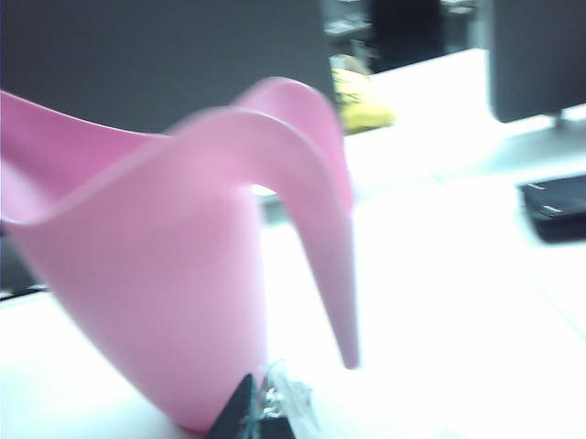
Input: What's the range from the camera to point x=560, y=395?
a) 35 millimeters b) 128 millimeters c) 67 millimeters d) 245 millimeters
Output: d
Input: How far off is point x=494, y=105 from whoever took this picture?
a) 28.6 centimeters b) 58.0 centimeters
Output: b
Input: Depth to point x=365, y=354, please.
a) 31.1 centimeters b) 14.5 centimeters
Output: a
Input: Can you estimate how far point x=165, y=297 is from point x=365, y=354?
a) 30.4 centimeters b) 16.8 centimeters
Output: b
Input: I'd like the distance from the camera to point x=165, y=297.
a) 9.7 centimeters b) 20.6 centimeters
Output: b
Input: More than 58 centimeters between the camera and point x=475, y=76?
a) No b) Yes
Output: b
